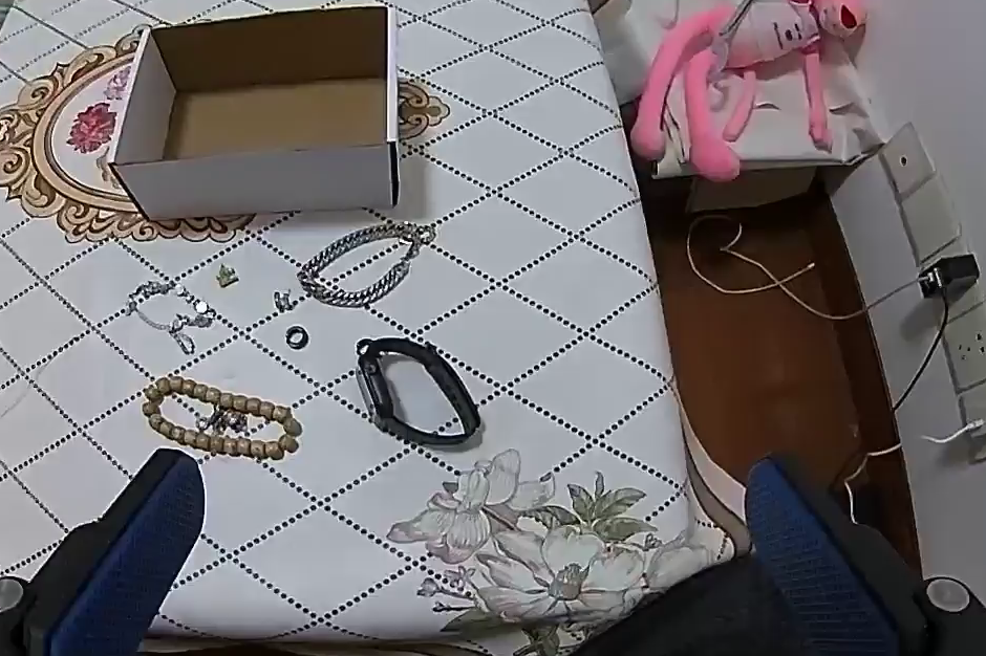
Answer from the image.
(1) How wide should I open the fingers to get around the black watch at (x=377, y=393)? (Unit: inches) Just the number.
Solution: 2.4
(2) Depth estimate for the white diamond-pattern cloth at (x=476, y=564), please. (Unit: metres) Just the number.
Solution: 0.335
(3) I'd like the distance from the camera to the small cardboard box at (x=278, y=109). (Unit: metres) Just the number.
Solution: 0.451
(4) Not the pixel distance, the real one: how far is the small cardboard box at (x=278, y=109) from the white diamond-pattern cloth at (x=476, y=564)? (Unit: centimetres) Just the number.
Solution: 33.8
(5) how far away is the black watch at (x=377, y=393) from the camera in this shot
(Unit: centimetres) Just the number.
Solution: 36.5
